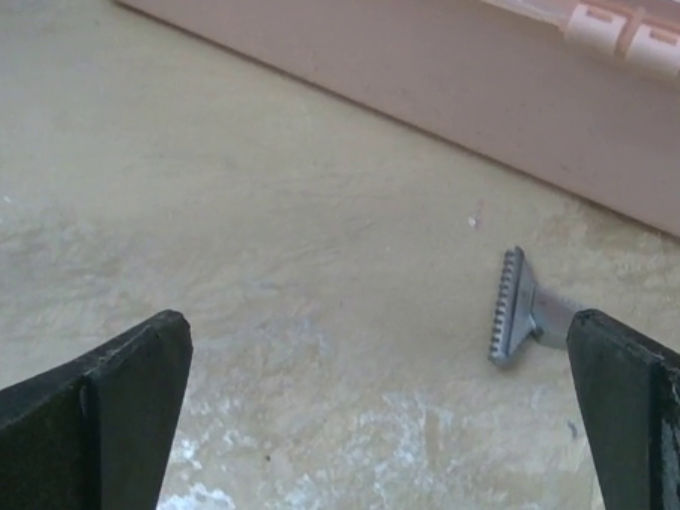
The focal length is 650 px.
In terms of distance to the camera, between the surface at (x=494, y=213) and the surface at (x=156, y=348) the larger belongs to the surface at (x=494, y=213).
Comparing how far the surface at (x=17, y=425) and the surface at (x=518, y=110) are from the camera, the farther is the surface at (x=518, y=110).
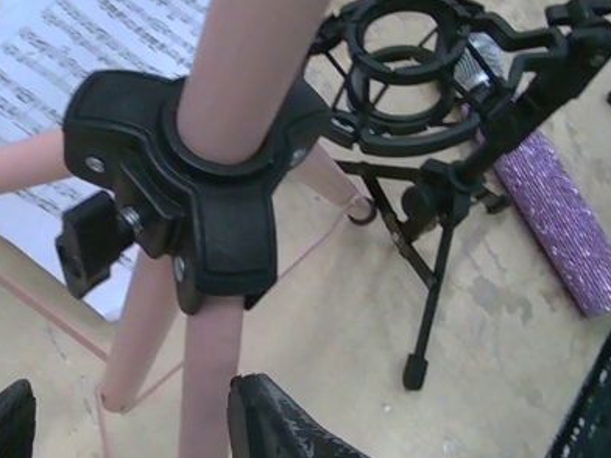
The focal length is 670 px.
In terms of distance to the camera, between the surface at (x=497, y=215) and the surface at (x=410, y=49) the larger belongs to the surface at (x=497, y=215).
Comparing how far the surface at (x=270, y=401) and the surface at (x=346, y=373) are from the camera, the farther is the surface at (x=346, y=373).
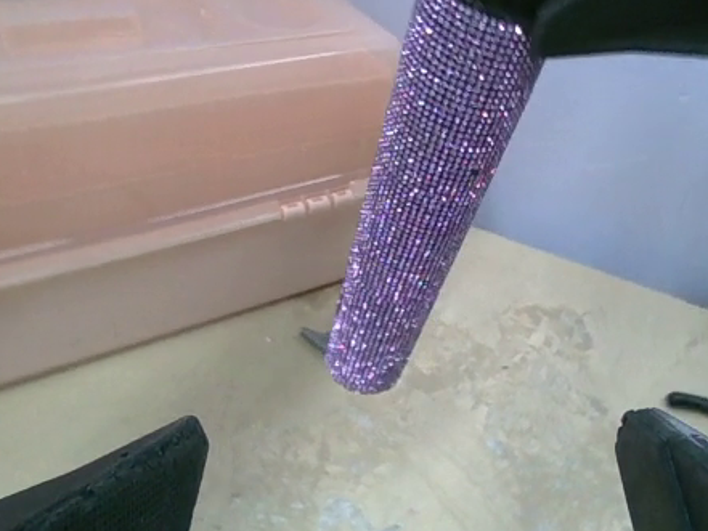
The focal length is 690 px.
In terms of distance to the camera, between the surface at (x=350, y=170) and the surface at (x=533, y=201) the larger belongs to the surface at (x=533, y=201).
Comparing how far the surface at (x=175, y=496) and the surface at (x=487, y=146) are from the camera, the farther is the surface at (x=487, y=146).
